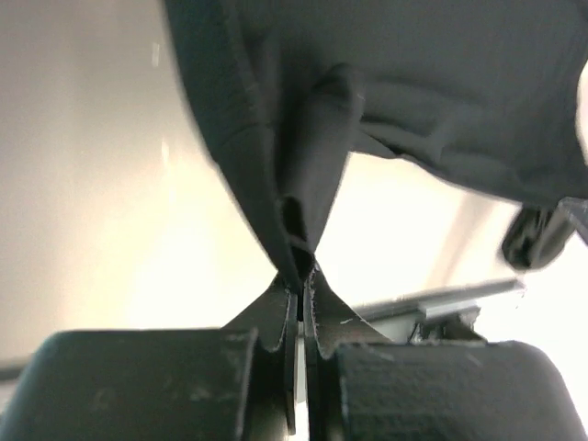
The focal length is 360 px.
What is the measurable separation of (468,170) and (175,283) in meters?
0.372

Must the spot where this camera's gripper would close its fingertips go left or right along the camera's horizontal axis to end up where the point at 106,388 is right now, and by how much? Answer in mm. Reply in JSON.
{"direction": "left", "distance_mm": 18}

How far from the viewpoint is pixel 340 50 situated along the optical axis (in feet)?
0.914

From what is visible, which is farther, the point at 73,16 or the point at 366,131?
the point at 366,131

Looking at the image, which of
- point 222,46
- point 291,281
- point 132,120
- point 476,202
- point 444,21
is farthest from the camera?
point 476,202

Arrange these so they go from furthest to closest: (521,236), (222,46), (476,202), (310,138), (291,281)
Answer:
(521,236) > (476,202) > (310,138) > (222,46) > (291,281)

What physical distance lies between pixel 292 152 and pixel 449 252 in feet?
1.201

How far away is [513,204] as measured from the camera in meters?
0.579

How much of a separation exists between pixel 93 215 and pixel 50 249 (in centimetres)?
3.4

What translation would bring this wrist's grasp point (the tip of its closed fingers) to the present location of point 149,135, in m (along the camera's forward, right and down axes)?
(0.087, -0.100, -0.076)

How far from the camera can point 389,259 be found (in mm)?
453

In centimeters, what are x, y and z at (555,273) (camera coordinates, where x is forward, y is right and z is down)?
(76.1, 55.0, 11.2)

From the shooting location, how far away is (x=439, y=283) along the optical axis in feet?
1.842

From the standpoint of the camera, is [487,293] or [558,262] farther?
[558,262]

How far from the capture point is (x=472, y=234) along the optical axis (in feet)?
1.798

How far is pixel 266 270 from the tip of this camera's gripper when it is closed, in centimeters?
20.3

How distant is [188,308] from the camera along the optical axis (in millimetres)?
317

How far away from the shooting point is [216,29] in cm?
18.5

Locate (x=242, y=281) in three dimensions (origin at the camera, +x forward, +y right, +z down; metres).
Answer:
(0.337, -0.053, 0.057)

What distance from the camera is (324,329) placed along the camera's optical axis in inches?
3.07

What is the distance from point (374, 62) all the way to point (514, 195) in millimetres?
330

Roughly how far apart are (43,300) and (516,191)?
0.555 meters

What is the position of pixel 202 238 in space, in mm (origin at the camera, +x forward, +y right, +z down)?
(293, -78, 14)

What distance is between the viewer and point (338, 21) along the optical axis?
26.7cm

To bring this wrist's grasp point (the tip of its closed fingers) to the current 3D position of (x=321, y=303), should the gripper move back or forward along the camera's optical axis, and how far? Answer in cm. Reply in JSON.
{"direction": "back", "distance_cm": 5.4}

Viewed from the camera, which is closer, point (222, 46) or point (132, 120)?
point (222, 46)

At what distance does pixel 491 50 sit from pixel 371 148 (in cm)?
17.8
